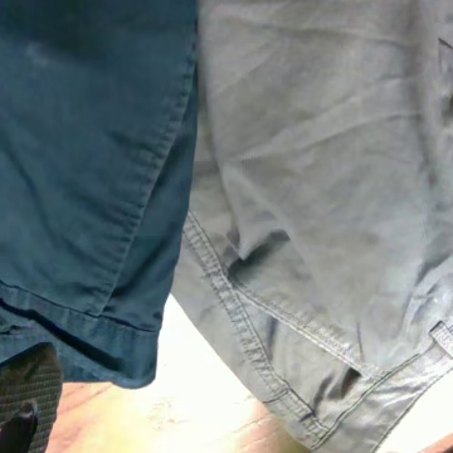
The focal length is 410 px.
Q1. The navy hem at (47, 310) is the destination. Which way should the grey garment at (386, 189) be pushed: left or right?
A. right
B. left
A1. B

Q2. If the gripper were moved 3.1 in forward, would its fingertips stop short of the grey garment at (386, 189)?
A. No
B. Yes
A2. B

